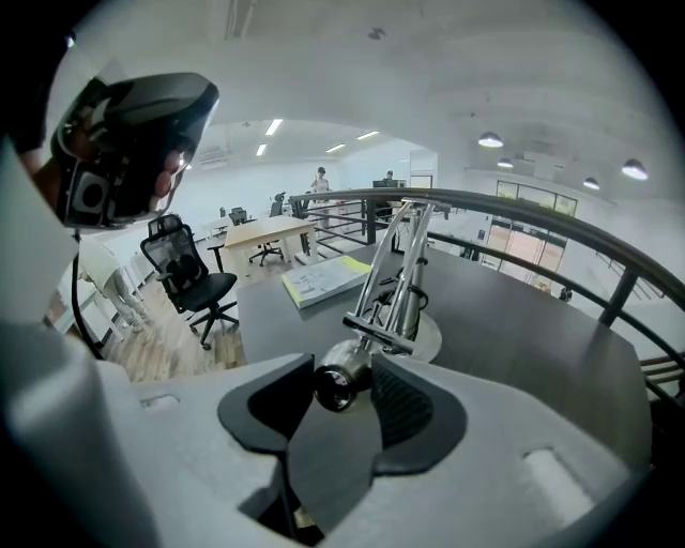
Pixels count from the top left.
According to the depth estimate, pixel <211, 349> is 1.1 m from the camera.
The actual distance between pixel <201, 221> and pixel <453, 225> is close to 8.7 m.
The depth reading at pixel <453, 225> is 5.0 m.
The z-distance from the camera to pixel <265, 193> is 4.8 m.
